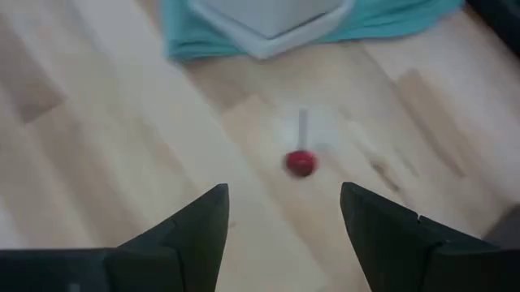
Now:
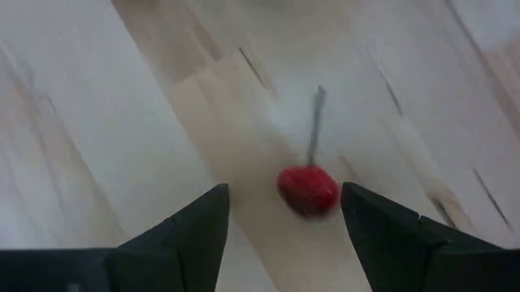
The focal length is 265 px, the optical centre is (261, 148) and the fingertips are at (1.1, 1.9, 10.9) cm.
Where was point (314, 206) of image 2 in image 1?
[306, 170]
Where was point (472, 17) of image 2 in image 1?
[384, 63]
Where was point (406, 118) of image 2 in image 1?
[352, 121]
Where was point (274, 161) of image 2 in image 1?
[280, 150]
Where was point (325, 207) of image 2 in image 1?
[311, 170]
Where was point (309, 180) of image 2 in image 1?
[301, 157]
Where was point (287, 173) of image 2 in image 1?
[288, 155]
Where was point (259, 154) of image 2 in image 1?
[272, 147]
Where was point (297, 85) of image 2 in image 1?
[290, 108]
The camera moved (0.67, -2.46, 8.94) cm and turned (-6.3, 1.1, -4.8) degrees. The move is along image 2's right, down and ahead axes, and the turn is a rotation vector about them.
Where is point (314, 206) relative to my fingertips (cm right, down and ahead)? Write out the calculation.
Match in image 1: (306, 170)
Lens distortion: small
Corrected for the turn = (306, 170) rotated by (6.3, -1.1, 4.8) degrees = (300, 144)
Parallax in y = 144 - 206 = -62 px
Pixels from centre = 144 - 148 = -4 px
Depth = (focal length * move down - pixels from centre * move ahead) / parallax = (265 * (-2.46) - (-4) * 8.94) / (-62) = (-651.9 - (-35.76)) / (-62) = -616.14 / (-62) = 9.9 cm
Right of the camera = (x - centre x) * depth / focal length = (314 - 261) * 9.9 / 265 = 2.0 cm
Down from the camera = (y - centre y) * depth / focal length = (206 - 148) * 9.9 / 265 = 2.2 cm
From the fingertips = (right, down, depth) - fingertips = (2.0, 2.2, 9.9) - (1.1, 1.9, 10.9) = (0.9, 0.3, -1.0) cm
Would closing now pinch that exact spot? yes
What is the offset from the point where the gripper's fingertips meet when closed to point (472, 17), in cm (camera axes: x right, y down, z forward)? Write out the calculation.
Match in image 1: (384, 63)
Lens distortion: small
Corrected for the turn = (384, 63) rotated by (6.3, -1.1, 4.8) degrees = (391, 41)
Parallax in x = 391 - 472 = -81 px
Pixels from centre = 391 - 261 = 130 px
Depth = (focal length * move right - pixels from centre * move ahead) / parallax = (265 * 0.67 - 130 * 8.94) / (-81) = (177.55 - 1162.2) / (-81) = -984.65 / (-81) = 12.2 cm
Right of the camera ~ 9.9 cm
Down from the camera ~ -6.2 cm
From the fingertips = (right, down, depth) - fingertips = (9.9, -6.2, 12.2) - (1.1, 1.9, 10.9) = (8.8, -8.1, 1.3) cm
Would closing now pinch that exact spot? no
